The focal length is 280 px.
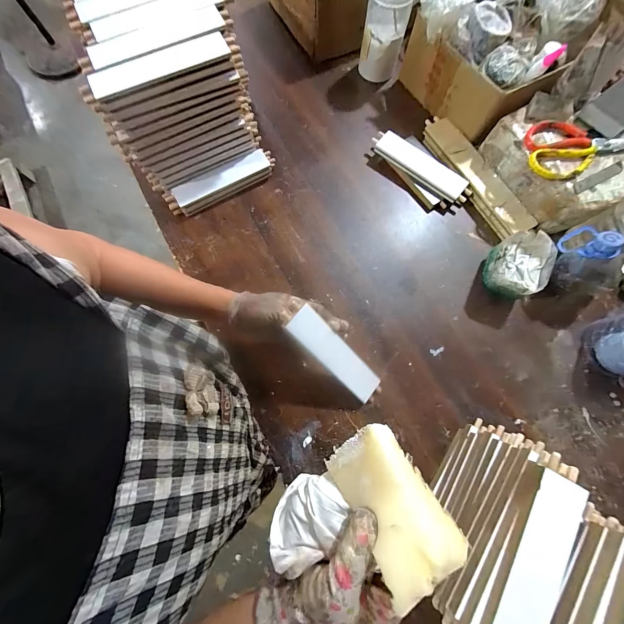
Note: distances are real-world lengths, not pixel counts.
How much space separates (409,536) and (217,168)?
60.7cm

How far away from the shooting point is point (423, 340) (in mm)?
488

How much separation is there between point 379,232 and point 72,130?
1.992 metres

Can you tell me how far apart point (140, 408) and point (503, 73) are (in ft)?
2.300

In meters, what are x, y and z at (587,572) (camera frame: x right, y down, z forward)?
(0.274, 0.258, 0.273)

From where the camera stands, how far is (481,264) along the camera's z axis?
507mm

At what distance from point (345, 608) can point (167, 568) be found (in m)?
0.125

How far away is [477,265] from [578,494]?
35.7 cm

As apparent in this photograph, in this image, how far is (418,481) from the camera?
214mm

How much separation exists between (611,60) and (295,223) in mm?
547

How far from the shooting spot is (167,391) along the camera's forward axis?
0.228 m

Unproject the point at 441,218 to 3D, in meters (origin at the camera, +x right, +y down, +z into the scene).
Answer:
(0.256, -0.185, 0.545)

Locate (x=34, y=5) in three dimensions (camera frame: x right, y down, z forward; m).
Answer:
(-1.666, -1.839, 1.651)

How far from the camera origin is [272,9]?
2.182 feet

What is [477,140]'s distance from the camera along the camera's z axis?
1.817 ft

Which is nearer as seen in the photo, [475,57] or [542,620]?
[542,620]

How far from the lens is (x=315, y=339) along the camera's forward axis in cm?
39.0

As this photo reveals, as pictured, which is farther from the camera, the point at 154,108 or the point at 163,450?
the point at 154,108

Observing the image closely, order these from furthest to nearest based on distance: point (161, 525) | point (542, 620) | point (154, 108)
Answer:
point (154, 108)
point (542, 620)
point (161, 525)

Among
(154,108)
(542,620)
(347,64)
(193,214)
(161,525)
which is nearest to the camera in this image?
(161,525)

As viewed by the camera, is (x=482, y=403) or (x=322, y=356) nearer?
(x=322, y=356)

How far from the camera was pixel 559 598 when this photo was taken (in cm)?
27.5

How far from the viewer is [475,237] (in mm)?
532
